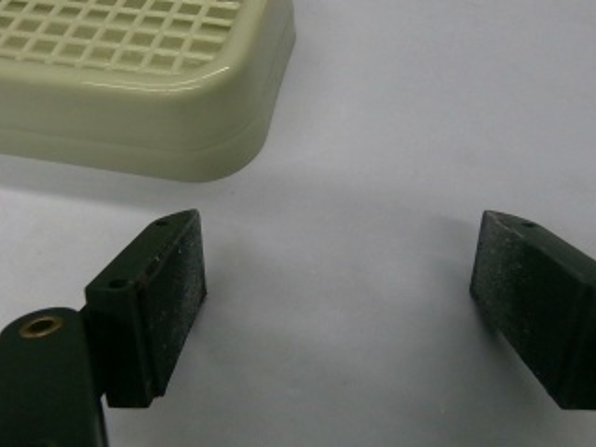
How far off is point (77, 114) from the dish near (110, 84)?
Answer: About 1.5 cm.
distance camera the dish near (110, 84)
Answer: About 9.6 cm.
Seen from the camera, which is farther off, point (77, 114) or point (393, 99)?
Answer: Point (393, 99).
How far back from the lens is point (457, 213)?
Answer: About 11.5 cm.
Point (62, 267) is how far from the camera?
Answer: About 10.8 cm.
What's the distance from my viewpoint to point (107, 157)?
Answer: About 11.7 cm.
